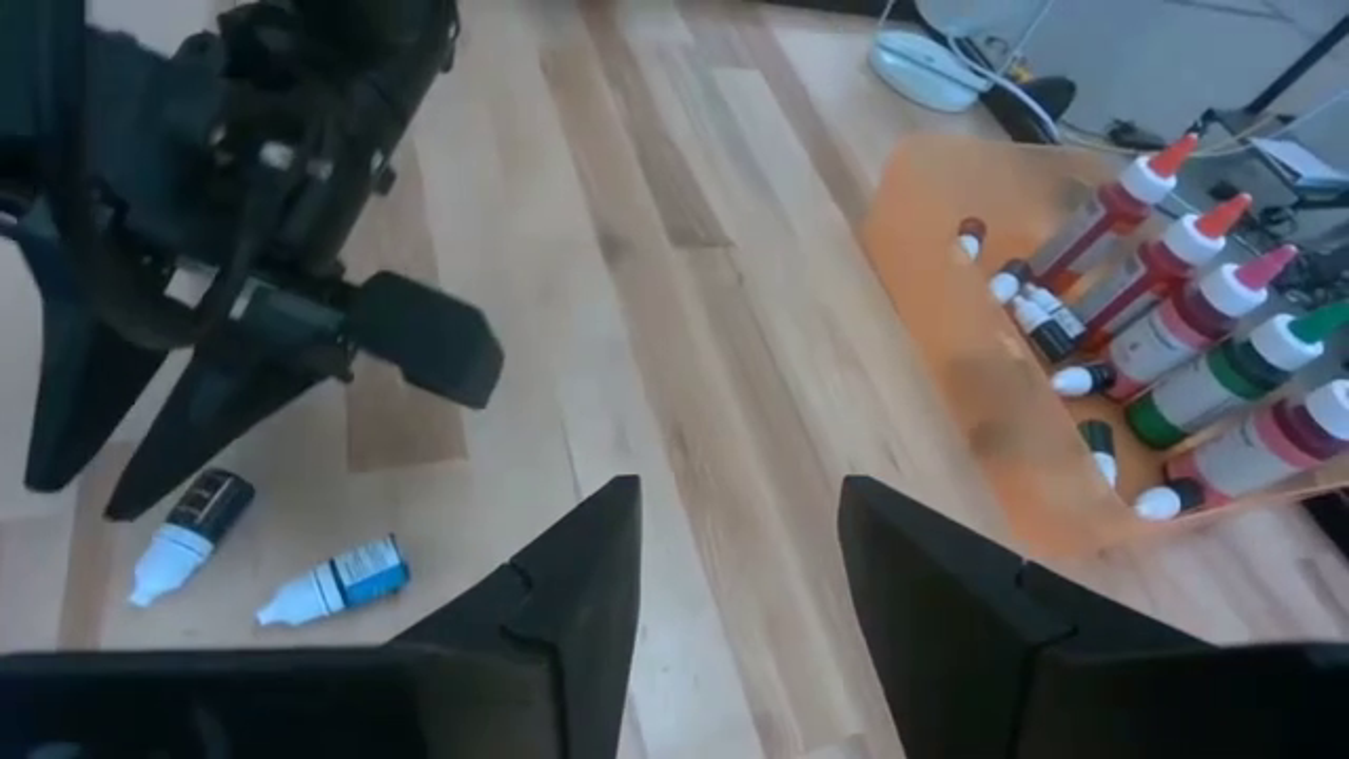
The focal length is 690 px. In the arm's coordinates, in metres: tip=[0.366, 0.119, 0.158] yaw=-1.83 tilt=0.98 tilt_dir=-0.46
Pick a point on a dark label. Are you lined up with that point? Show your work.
Dark label: pixel (190, 519)
Going straight down, the gripper lands at: (568, 691)
Offset right in the image ≈ -0.136 m
Offset up in the image ≈ 0.044 m
Image right, in the arm's axes = (cos(yaw), sin(yaw)) = (cos(-1.83), sin(-1.83)) = (-0.256, -0.967)
Image up, in the arm's axes = (-sin(yaw), cos(yaw)) = (0.967, -0.256)
Move = offset right · image right + offset up · image up = -0.136 · (-0.256, -0.967) + 0.044 · (0.967, -0.256) = (0.077, 0.120) m
Target = tip + move = (0.366, 0.119) + (0.077, 0.120) = (0.443, 0.239) m
Distance to move = √(0.077² + 0.120²) = 0.143 m
Lined up (within 0.02 m)? 0.143 ≥ 0.02, so no
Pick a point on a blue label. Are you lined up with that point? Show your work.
Blue label: pixel (336, 585)
Going straight down, the gripper lands at: (568, 691)
Offset right in the image ≈ -0.085 m
Offset up in the image ≈ 0.027 m
Image right, in the arm's axes = (cos(yaw), sin(yaw)) = (cos(-1.83), sin(-1.83)) = (-0.256, -0.967)
Image up, in the arm's axes = (-sin(yaw), cos(yaw)) = (0.967, -0.256)
Move = offset right · image right + offset up · image up = -0.085 · (-0.256, -0.967) + 0.027 · (0.967, -0.256) = (0.048, 0.075) m
Target = tip + move = (0.366, 0.119) + (0.048, 0.075) = (0.414, 0.194) m
Distance to move = √(0.048² + 0.075²) = 0.089 m
Lined up (within 0.02 m)? 0.089 ≥ 0.02, so no
